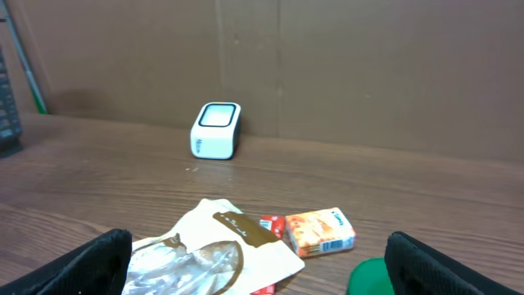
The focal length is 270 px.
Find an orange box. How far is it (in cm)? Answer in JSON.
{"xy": [321, 232], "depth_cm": 32.1}
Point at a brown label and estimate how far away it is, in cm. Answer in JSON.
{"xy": [255, 234], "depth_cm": 32.1}
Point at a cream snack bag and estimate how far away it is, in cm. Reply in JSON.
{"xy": [251, 260], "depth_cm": 28.0}
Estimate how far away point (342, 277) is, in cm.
29.3
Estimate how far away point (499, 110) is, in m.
0.487
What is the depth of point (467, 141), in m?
0.524
